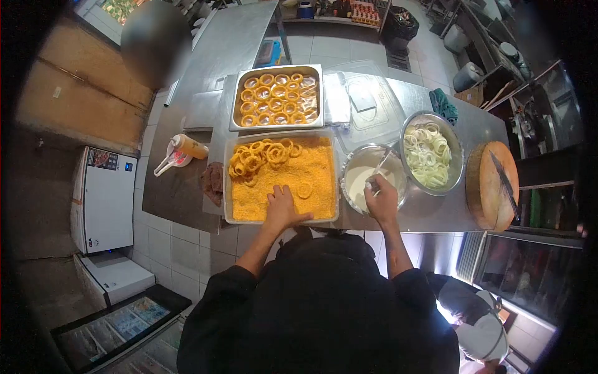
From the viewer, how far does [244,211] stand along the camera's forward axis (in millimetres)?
630

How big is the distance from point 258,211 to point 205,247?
130.1cm

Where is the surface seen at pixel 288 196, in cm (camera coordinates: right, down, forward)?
(-2.7, 2.4, 54.3)

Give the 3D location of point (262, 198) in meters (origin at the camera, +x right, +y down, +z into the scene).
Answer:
(-0.116, 0.035, 0.623)

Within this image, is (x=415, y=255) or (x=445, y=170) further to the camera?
(x=415, y=255)

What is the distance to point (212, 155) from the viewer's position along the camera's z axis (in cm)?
67.0

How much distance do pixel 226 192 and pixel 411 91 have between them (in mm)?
801

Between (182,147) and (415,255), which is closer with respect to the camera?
(182,147)

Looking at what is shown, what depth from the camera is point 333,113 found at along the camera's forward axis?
60.0 cm

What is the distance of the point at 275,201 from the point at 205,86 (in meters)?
0.74

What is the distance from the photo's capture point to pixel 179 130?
765 mm

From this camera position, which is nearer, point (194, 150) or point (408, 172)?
point (408, 172)

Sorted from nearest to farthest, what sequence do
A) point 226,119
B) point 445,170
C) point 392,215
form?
1. point 392,215
2. point 445,170
3. point 226,119

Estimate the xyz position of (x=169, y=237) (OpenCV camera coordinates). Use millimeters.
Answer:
(-1301, 504, 1571)

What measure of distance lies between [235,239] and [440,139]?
156.4 cm

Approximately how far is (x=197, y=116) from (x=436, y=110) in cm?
103.0

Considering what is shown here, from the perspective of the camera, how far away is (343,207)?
0.61m

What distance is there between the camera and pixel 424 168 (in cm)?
56.2

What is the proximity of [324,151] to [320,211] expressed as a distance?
0.20m

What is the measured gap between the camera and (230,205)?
2.034 feet

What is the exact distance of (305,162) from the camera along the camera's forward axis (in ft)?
2.01

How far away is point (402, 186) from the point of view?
20.74 inches

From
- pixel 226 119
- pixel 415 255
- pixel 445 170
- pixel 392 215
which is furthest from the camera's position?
pixel 415 255
